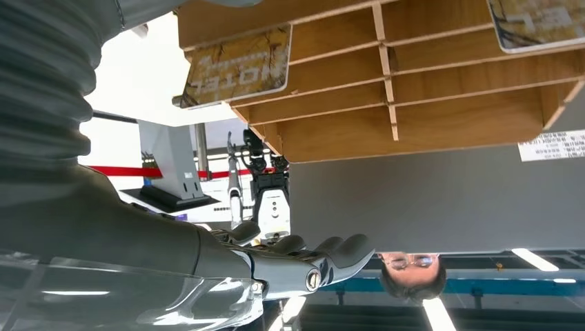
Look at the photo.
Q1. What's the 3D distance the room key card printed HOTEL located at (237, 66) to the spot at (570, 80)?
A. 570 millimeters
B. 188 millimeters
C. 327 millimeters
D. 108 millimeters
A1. B. 188 millimeters

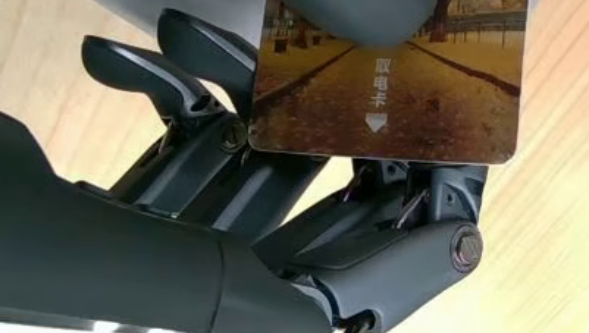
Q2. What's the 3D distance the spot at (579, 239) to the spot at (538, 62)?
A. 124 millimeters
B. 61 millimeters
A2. A. 124 millimeters

